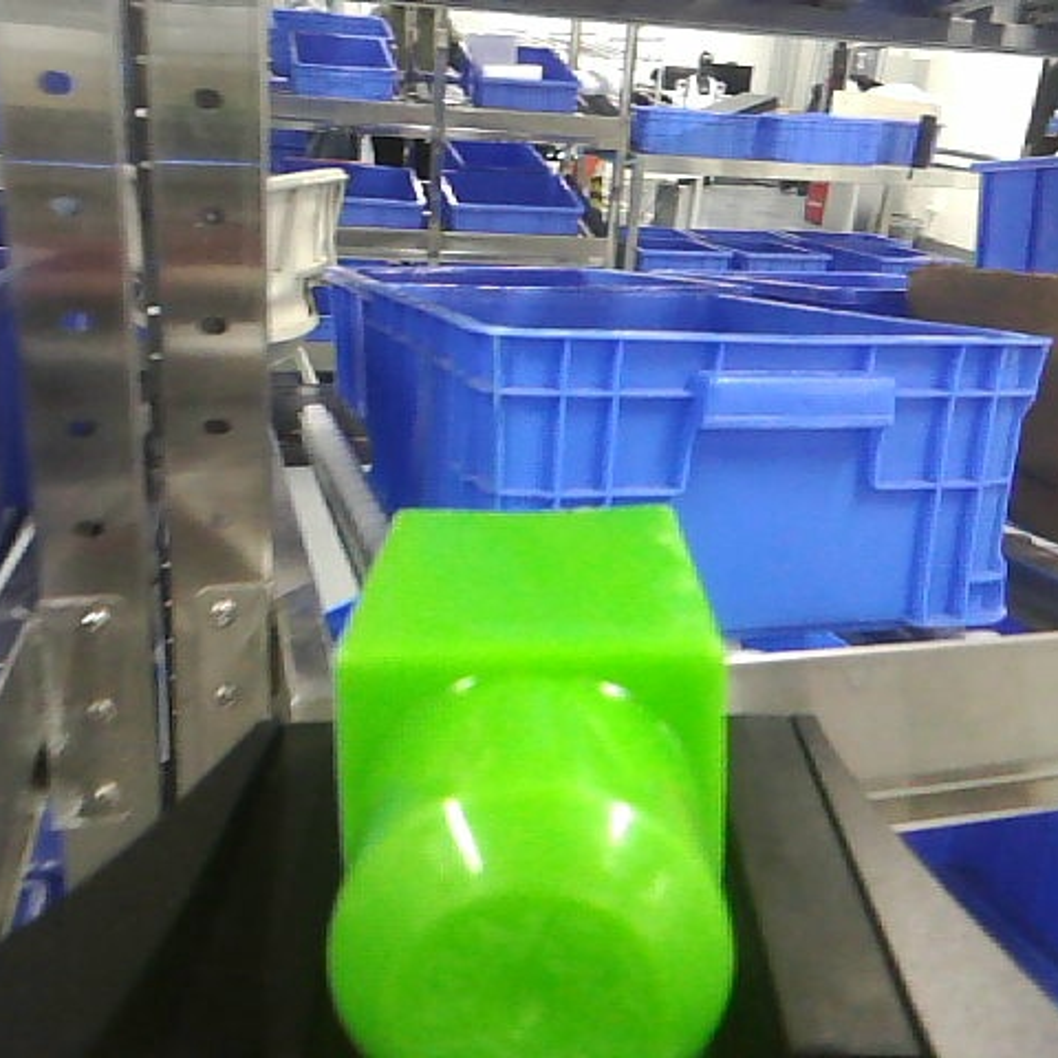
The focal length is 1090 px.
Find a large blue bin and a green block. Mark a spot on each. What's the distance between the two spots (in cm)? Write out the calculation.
Large blue bin: at (829, 450), depth ≈ 58.4 cm
Green block: at (530, 673), depth ≈ 8.7 cm
Offset across the image ≈ 17.1 cm
Depth offset = 58.4 - 8.7 = 49.7 cm
Straight-line distance = sqrt(offset across the image^2 + depth offset^2) = sqrt(17.1^2 + 49.7^2) = 52.6 cm
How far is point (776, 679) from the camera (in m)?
0.537
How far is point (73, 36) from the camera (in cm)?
45.5
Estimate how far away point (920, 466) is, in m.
0.616
